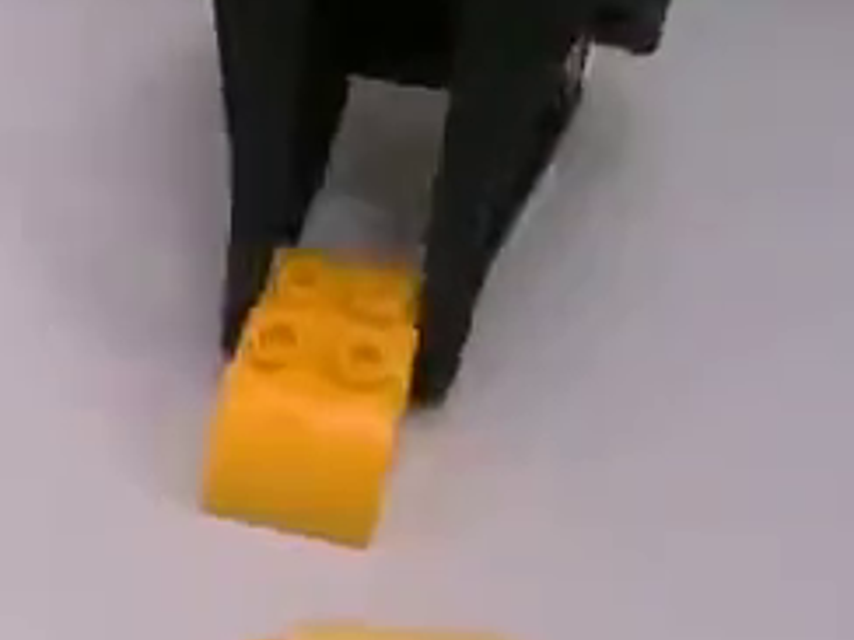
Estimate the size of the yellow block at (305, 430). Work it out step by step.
Actual size ≈ 5.1 cm
Endpoints: (283, 530), (342, 267)
Size in pixels = √((342 - 283)² + (530 - 267)²) = 270 px
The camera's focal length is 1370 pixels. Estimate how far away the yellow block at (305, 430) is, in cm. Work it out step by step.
Distance from the camera = focal length · actual size / size in pixels = 1370 · 5.1 / 270 = 25.9 cm
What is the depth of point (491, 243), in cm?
25.7
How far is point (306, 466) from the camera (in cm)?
24.1
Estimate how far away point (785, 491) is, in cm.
25.6
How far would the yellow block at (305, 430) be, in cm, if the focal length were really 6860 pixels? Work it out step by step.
Distance from the camera = focal length · actual size / size in pixels = 6860 · 5.1 / 270 = 129.6 cm
